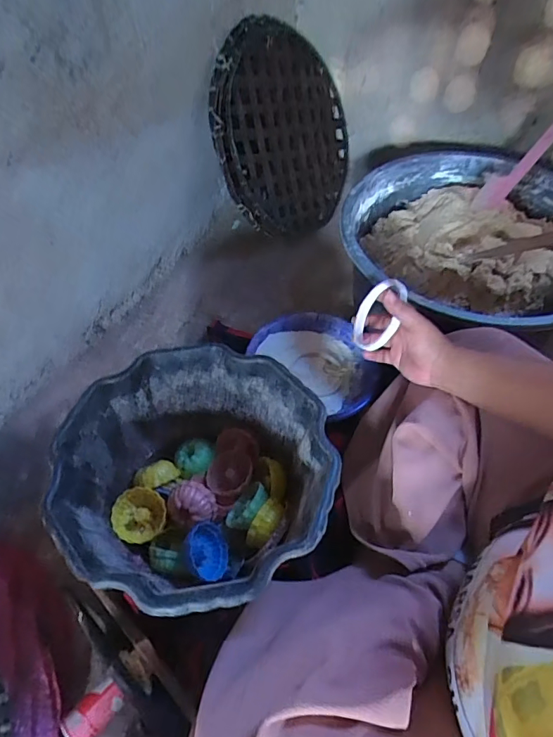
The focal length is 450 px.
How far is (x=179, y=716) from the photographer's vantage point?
43.5 cm

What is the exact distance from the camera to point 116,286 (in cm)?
79.0

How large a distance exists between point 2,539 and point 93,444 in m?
0.245

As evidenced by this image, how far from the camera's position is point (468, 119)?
882 millimetres

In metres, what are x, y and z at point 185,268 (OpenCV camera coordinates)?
(-0.180, -0.193, 0.885)

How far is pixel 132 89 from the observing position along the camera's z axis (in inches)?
26.00

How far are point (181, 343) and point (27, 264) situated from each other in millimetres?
276

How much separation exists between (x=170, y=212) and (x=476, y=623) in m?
0.764

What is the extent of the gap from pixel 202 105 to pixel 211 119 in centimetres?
2.4

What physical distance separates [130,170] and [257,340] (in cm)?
33.4

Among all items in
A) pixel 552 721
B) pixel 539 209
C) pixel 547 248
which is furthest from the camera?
pixel 539 209

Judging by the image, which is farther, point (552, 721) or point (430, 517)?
point (430, 517)

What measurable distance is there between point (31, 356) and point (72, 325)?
3.24 inches

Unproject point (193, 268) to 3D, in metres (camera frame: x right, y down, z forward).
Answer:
(-0.164, -0.195, 0.892)

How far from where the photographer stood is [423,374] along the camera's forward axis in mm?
524

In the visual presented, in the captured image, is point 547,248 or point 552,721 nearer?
point 552,721

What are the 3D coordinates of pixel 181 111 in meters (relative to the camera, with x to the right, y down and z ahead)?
(-0.152, -0.408, 0.733)

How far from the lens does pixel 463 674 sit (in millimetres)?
346

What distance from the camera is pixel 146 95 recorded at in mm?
683

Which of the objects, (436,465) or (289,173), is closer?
(436,465)

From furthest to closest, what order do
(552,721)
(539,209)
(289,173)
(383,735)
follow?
(289,173) → (539,209) → (383,735) → (552,721)

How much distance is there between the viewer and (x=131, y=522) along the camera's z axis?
0.519 metres

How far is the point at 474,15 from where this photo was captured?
2.320 feet
